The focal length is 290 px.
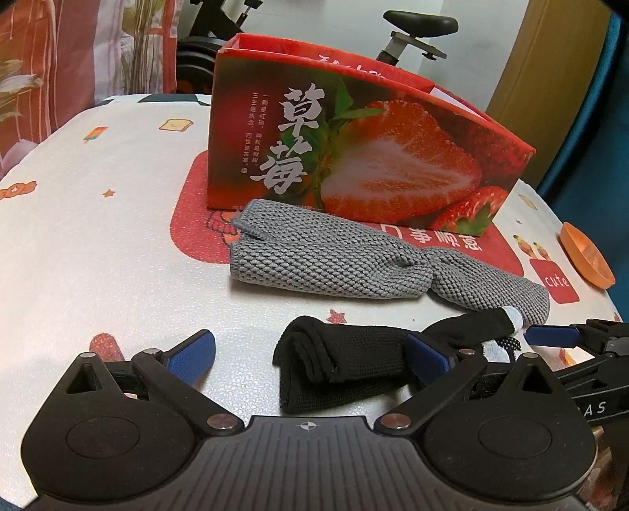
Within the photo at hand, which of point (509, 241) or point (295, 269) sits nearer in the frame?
point (295, 269)

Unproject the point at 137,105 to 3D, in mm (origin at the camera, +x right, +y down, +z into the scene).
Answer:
(-281, -261, 368)

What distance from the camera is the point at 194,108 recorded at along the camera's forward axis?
0.386 m

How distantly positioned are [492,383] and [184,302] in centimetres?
16.5

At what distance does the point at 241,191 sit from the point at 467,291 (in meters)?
0.194

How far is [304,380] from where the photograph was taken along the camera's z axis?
133mm

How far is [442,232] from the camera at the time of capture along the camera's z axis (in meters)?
0.291

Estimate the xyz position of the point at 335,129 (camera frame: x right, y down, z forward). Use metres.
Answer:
(0.018, -0.096, 0.193)

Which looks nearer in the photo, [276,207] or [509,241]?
[276,207]

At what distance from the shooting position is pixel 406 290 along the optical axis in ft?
0.658

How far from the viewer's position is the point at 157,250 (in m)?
0.188

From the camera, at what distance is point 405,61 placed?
0.990 metres

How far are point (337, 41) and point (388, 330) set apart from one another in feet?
3.945

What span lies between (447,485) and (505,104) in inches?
34.29

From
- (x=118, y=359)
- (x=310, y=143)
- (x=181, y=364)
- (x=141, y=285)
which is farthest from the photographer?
(x=310, y=143)

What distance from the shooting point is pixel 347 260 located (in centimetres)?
18.6

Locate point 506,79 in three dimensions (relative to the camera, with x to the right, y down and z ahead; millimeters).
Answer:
(537, -505, 545)

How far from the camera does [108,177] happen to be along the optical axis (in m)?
0.228

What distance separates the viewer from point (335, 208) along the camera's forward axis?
248 mm

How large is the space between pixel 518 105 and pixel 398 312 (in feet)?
2.550

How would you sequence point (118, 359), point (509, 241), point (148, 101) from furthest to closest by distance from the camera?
1. point (148, 101)
2. point (509, 241)
3. point (118, 359)

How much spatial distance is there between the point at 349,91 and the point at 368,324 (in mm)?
157

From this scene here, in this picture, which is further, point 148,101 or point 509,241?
point 148,101
